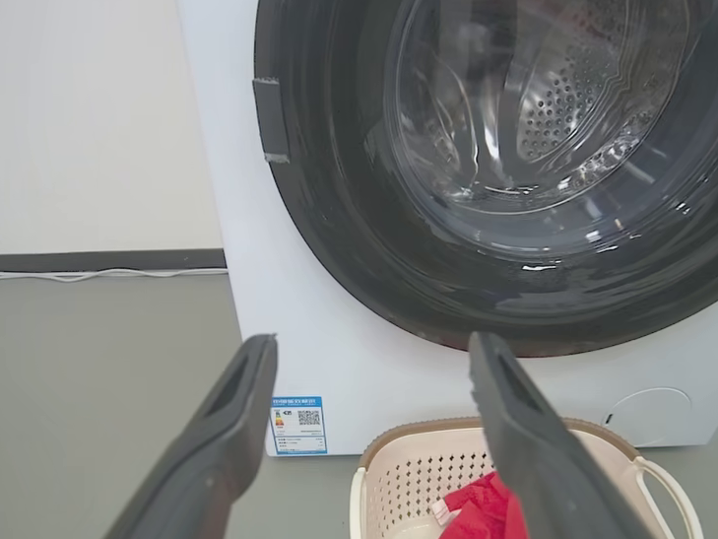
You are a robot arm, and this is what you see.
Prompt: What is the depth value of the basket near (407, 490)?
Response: About 53.3 cm

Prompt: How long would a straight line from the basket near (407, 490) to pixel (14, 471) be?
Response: About 55.6 cm

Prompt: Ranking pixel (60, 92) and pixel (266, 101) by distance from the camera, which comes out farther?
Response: Pixel (60, 92)

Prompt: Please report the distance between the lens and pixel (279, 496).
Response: About 60.9 cm

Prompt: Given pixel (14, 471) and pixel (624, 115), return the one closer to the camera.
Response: Pixel (624, 115)

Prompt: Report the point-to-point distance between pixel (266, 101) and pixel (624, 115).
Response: About 32.3 cm

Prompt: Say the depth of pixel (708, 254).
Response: About 40.9 cm

